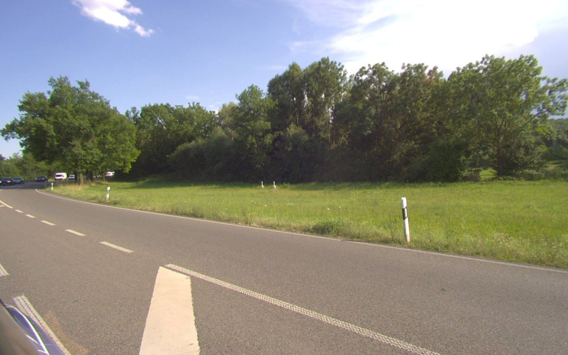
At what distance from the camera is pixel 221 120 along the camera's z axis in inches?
2970

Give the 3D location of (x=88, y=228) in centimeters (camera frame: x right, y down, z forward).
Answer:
(-583, 148, 939)

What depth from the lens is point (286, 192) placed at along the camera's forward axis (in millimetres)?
32135

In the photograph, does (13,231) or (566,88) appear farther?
(566,88)

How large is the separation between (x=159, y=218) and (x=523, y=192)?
23.5m

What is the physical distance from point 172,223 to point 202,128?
6876cm

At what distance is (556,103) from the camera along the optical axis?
29155 millimetres

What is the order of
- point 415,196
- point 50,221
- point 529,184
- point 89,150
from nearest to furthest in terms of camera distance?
point 50,221 < point 415,196 < point 529,184 < point 89,150

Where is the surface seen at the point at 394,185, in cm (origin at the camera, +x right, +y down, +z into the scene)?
(1201, 79, 3430)

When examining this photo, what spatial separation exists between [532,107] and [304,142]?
2777 centimetres

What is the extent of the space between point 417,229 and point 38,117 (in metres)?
53.8

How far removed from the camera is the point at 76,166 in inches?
1885

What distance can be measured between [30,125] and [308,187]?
3535 cm

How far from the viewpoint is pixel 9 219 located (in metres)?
12.0

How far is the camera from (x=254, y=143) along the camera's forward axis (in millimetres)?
48292

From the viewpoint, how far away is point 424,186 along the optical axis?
30.9 meters

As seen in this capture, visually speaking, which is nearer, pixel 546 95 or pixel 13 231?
pixel 13 231

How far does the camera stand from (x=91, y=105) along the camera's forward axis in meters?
44.0

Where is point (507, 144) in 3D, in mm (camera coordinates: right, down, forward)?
(24764, -3584, 34885)

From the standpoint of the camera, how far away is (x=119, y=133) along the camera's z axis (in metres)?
50.6

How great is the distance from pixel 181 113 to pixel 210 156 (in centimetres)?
2707

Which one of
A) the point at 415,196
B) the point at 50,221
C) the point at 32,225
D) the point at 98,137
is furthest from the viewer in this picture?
the point at 98,137
